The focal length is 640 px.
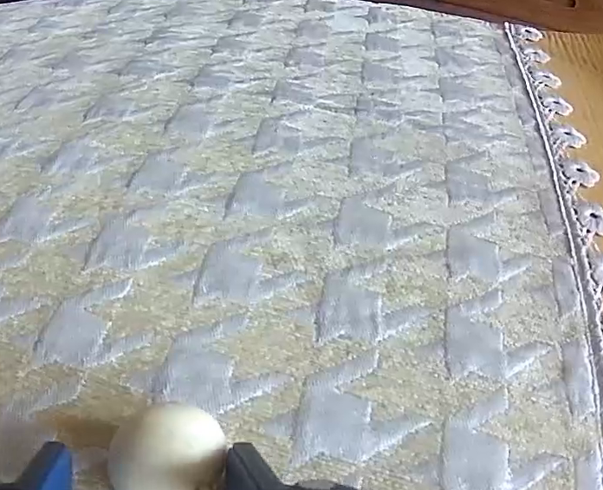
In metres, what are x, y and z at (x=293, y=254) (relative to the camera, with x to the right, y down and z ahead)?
(-0.003, 0.003, 0.232)

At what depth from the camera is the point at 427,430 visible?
0.18 metres

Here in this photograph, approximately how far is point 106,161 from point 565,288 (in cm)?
19.5

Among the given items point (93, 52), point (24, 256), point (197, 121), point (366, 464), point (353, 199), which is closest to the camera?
point (366, 464)

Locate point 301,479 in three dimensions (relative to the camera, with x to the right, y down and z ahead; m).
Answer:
(0.002, 0.062, 0.165)

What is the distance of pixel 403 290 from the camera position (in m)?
0.22

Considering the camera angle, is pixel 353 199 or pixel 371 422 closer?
pixel 371 422

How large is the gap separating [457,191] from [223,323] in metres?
0.12

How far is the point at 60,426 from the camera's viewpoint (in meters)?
0.17

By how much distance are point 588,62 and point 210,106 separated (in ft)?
0.85

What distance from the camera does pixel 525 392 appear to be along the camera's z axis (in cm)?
19.3

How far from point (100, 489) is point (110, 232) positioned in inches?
4.18

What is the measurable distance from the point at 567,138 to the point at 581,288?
112mm

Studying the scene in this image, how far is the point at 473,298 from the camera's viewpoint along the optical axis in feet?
0.73

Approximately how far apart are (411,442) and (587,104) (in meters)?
0.26

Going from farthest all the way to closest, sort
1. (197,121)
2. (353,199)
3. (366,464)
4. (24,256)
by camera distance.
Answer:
1. (197,121)
2. (353,199)
3. (24,256)
4. (366,464)

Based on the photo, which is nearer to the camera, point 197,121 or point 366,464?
point 366,464

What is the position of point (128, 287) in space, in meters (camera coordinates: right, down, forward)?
(-0.058, 0.014, 0.213)

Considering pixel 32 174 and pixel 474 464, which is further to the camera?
pixel 32 174

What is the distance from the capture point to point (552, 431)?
18.3cm

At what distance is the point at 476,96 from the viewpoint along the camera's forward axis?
33.9 cm

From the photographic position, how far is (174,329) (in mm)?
201

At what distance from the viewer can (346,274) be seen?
22.6 cm
